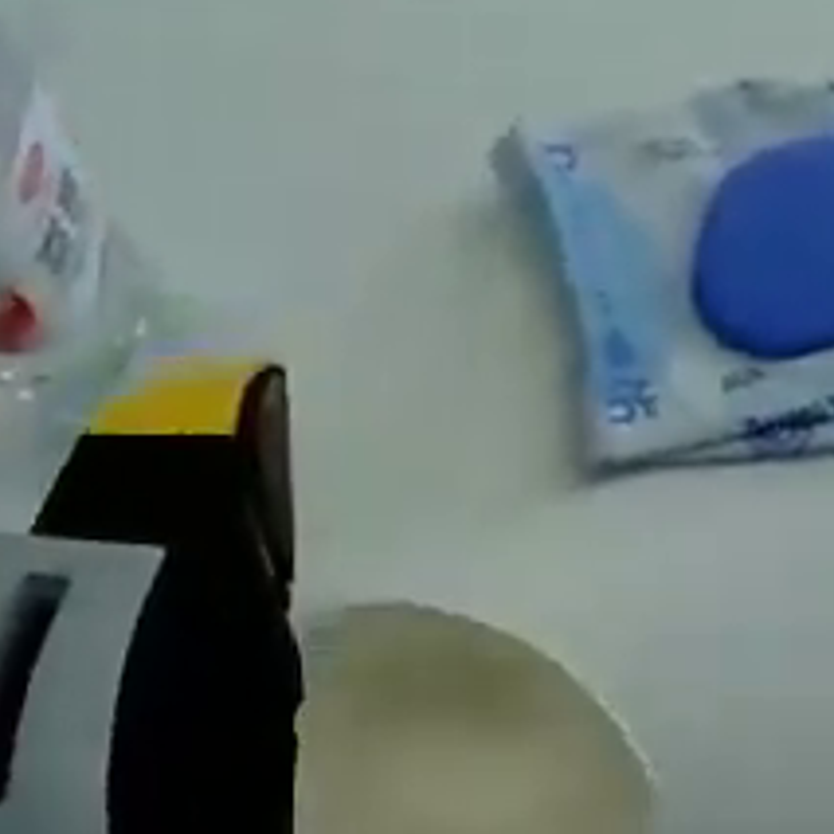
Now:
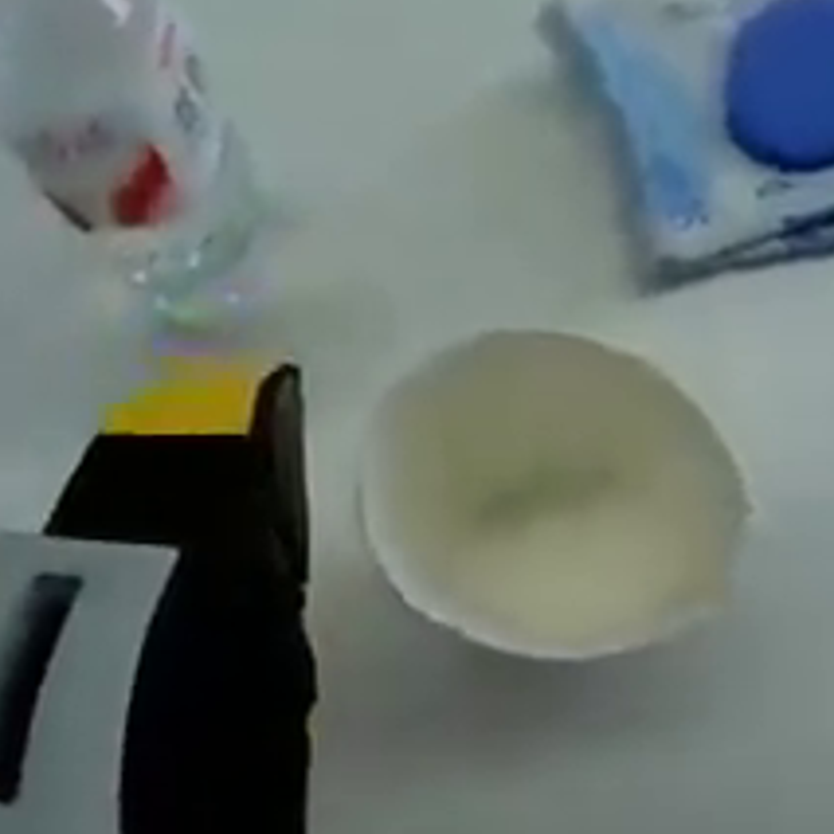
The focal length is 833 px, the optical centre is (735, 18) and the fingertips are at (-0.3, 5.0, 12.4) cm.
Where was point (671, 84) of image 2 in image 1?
[636, 239]
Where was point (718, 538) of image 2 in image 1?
out of view
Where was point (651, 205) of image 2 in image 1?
[595, 388]
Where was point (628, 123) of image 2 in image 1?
[577, 286]
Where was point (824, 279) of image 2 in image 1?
[783, 487]
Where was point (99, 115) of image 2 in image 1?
out of view
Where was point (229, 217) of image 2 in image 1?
[114, 340]
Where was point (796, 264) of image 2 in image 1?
[755, 467]
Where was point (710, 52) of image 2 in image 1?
[686, 204]
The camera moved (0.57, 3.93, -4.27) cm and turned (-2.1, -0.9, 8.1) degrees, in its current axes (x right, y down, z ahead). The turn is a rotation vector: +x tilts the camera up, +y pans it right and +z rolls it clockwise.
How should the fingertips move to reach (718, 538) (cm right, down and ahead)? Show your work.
In image 1: out of view, so can't triangulate
Estimated depth ≈ 13.8 cm
Right of the camera ≈ -0.3 cm
Down from the camera ≈ 10.0 cm
From the fingertips = (right, down, depth) - fingertips = (-0.3, 10.0, 13.8) - (-0.3, 5.0, 12.4) = (0.0, 5.0, 1.4) cm
Between the fingers? no
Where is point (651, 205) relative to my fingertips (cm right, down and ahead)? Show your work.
In image 1: (595, 388)
Lens distortion: too large to triangulate
Estimated depth ≈ 25.7 cm
Right of the camera = (x - centre x) · depth / focal length = (651 - 735) · 25.7 / 833 = -2.6 cm
Down from the camera = (y - centre y) · depth / focal length = (205 - 18) · 25.7 / 833 = 5.8 cm
From the fingertips = (right, down, depth) - fingertips = (-2.6, 5.8, 25.7) - (-0.3, 5.0, 12.4) = (-2.3, 0.8, 13.3) cm
Between the fingers? no
